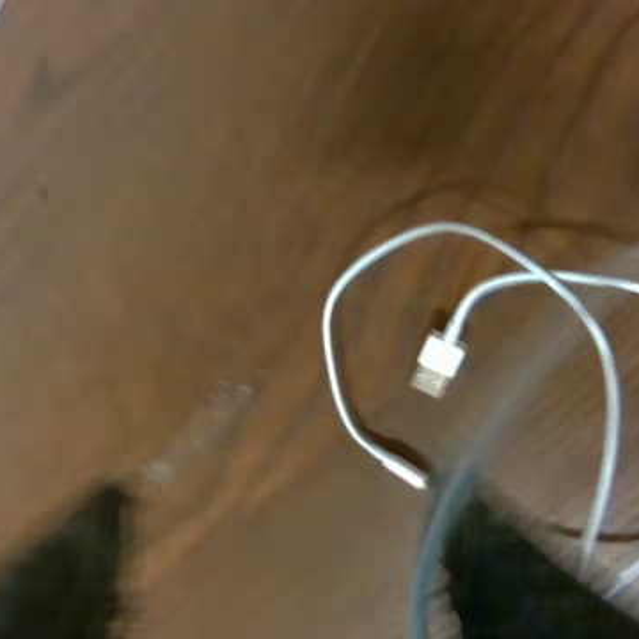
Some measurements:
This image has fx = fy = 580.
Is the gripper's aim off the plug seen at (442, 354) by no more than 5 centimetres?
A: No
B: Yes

A

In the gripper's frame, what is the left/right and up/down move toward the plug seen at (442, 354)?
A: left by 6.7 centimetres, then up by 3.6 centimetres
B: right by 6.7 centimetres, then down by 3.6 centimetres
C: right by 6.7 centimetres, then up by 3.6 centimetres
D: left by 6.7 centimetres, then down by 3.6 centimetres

B

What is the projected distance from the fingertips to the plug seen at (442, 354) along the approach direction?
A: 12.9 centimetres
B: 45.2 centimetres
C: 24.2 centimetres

A

